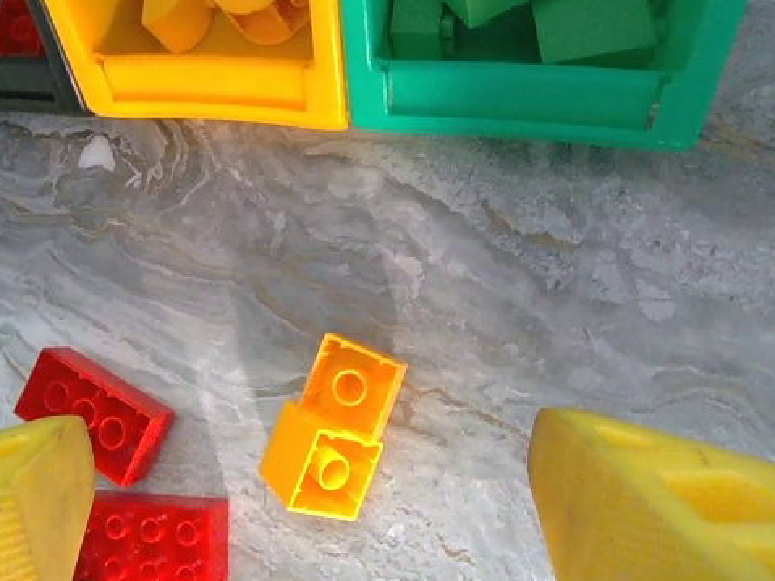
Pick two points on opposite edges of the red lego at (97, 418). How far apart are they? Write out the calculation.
True size ≈ 6.7 cm
Endpoints: (29, 377), (157, 454)
Size in pixels = √((157 − 29)² + (454 − 377)²) = 149 px
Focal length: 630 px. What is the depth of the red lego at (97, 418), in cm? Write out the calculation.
Depth = focal length × true size ÷ size in pixels = 630 × 6.7 ÷ 149 = 28.3 cm
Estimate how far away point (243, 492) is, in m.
0.26
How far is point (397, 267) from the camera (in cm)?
26.3
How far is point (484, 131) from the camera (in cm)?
23.3
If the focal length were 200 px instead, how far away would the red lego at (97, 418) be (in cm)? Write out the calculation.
Depth = focal length × true size ÷ size in pixels = 200 × 6.7 ÷ 149 = 9.0 cm
